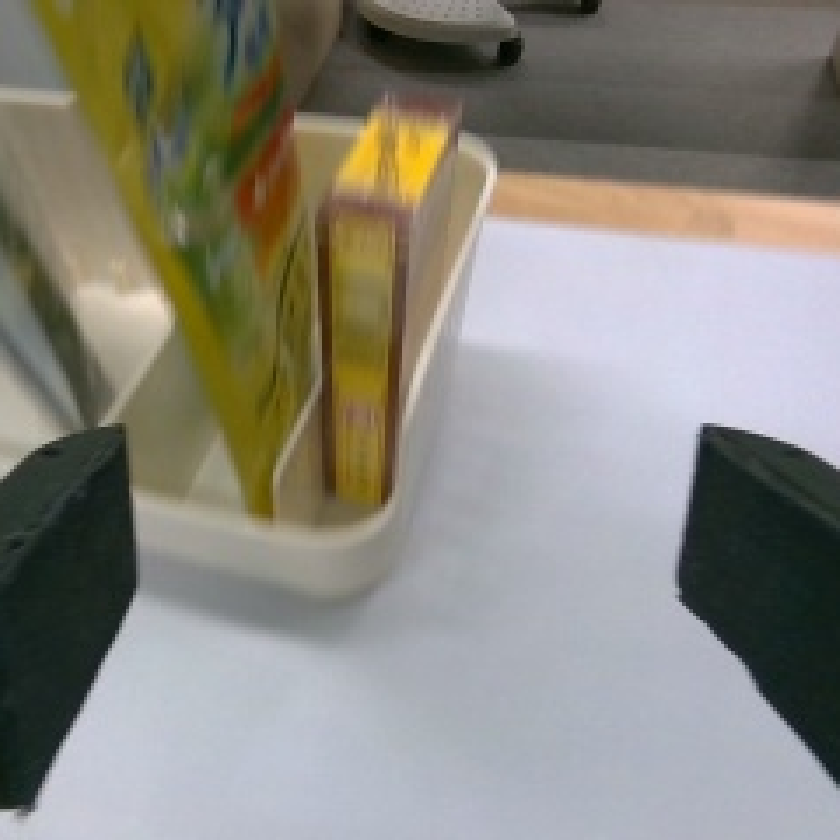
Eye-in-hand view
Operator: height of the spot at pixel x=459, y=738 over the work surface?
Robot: 0.0 centimeters
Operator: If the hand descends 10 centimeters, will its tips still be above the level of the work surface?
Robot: yes
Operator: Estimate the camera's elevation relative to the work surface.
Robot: 23.1 centimeters
